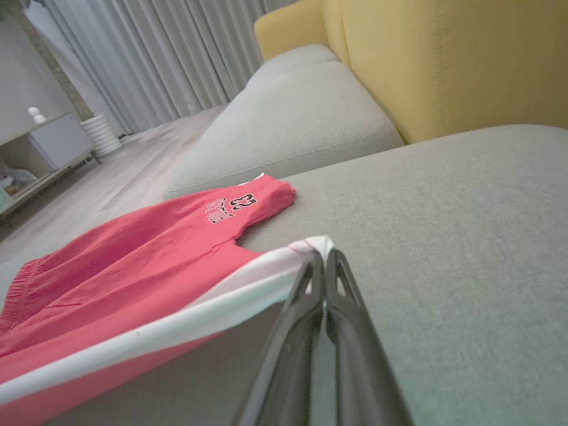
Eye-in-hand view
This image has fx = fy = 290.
nearer the camera, pixel [190, 122] or pixel [541, 353]: Pixel [541, 353]
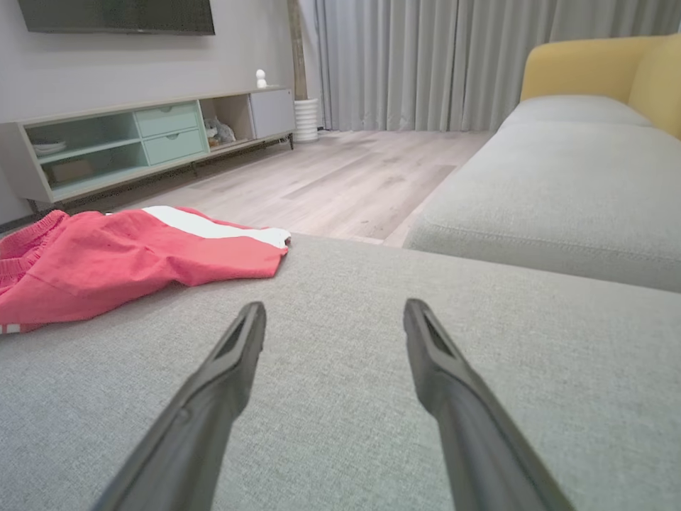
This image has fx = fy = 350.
nearer the camera, pixel [604, 346] or pixel [495, 26]: Pixel [604, 346]
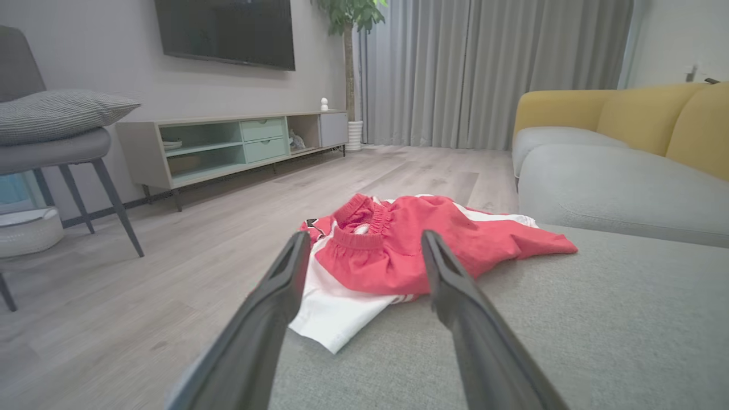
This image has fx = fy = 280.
nearer the camera, the low cabinet at pixel [239, 143] or the garment at pixel [393, 251]: The garment
